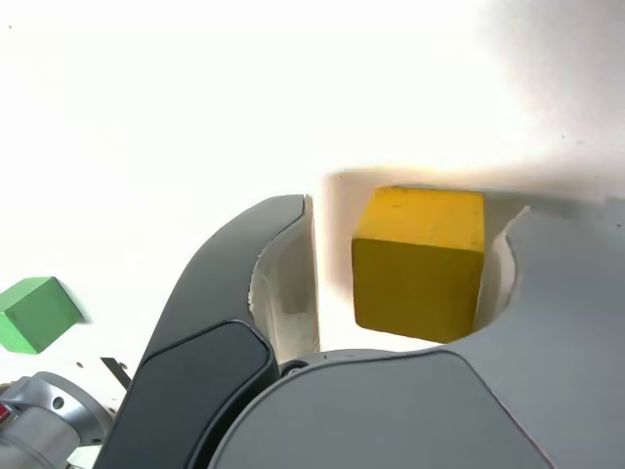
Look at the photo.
Identify the one closer to the camera: the green cube seen at (37, 314) or the yellow cube seen at (421, 258). Tell me briefly.
It looks like the yellow cube is nearer.
the camera and the surface at (123, 198) less than 9 centimetres apart? (Y/N)
N
is the surface at (406, 191) more distant from the lens than the surface at (538, 99)
(Y/N)
Y
Is the surface at (578, 178) nearer to the point the photo was taken from than the surface at (81, 257)? (Y/N)
Y
In this picture, how far from the camera is the surface at (145, 203) (cm)? Roughly is fine. Tell me briefly.
Somewhere near 21 centimetres.
From the camera, how far is the surface at (609, 80) (cm)? Roughly is fine. Tell me briefly.
About 11 centimetres from the camera.
Straight-line distance, the surface at (406, 191) to the green cube seen at (37, 314) (cm)? Roughly is fine. Tell me briefly.
27 centimetres or so.
